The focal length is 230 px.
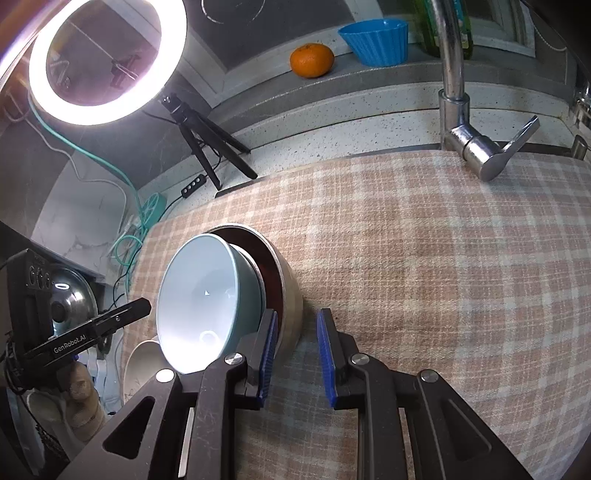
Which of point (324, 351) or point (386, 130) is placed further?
point (386, 130)

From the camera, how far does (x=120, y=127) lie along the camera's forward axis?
0.348 metres

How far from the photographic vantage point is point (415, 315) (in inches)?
6.53

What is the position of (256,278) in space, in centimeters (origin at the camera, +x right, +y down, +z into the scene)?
(-2.8, 1.6, 15.8)

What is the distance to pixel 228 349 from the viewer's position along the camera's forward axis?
0.407 ft

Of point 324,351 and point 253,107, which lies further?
point 253,107

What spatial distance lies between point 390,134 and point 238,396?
36.2cm

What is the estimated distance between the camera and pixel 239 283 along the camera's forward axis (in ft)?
0.453

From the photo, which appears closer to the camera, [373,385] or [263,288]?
[373,385]

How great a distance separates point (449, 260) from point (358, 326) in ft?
0.329

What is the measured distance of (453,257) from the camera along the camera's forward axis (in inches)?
6.59

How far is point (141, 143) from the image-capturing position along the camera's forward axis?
16.06 inches

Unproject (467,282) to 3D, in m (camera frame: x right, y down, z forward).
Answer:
(0.145, 0.022, 0.154)

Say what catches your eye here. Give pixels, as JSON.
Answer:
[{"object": "blue ribbed cup", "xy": [375, 41]}]

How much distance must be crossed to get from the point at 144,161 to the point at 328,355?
0.636 metres

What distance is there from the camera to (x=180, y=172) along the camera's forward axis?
1.627ft

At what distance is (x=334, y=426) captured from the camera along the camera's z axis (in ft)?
0.516

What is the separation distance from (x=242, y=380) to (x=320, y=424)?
145 mm
